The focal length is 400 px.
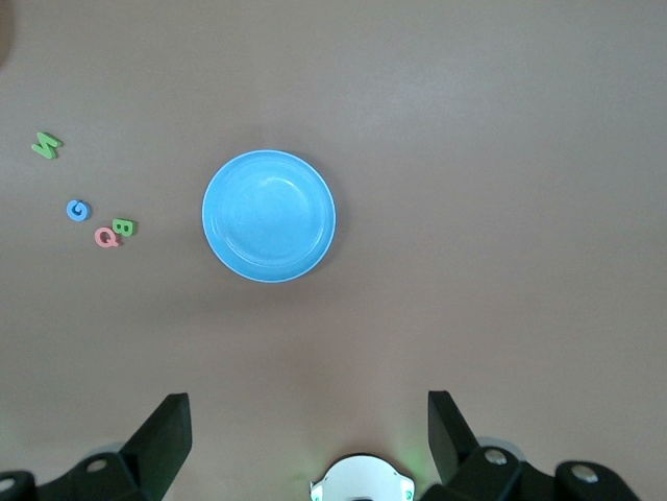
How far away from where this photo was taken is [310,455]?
72.3 centimetres

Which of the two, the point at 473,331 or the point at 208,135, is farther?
the point at 473,331

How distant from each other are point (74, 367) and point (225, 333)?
0.907ft

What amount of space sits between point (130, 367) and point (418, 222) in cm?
54.1

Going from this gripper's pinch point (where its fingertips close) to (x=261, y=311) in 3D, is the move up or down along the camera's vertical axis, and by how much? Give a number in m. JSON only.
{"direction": "down", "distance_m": 0.037}

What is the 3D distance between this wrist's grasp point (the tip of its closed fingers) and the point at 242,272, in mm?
475

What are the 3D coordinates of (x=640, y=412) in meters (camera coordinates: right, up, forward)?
(0.525, -0.277, 0.689)

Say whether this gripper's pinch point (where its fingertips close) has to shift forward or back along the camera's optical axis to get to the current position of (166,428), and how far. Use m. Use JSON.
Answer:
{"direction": "back", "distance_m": 0.036}

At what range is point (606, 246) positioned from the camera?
621 millimetres

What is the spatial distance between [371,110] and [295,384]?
0.461m

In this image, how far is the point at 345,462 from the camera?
716 mm

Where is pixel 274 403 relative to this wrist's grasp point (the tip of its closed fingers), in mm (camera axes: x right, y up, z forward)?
(-96, -203, 535)

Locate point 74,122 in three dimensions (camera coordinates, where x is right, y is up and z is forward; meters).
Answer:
(-0.388, 0.192, 0.593)

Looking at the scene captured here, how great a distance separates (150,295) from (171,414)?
0.577 meters

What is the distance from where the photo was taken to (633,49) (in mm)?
554

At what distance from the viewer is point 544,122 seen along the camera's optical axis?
0.580m

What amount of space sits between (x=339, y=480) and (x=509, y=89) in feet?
2.243

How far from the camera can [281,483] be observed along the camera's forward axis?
2.427 ft

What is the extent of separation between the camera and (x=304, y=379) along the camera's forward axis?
0.687 m

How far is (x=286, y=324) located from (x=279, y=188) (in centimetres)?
22.1

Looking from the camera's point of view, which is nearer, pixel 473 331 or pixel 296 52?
pixel 296 52

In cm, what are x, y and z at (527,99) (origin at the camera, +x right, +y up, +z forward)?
(27.5, 21.8, 57.4)

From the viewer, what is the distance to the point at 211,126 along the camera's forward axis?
1.942 feet

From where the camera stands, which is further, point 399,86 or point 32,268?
point 32,268

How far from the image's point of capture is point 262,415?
2.314ft
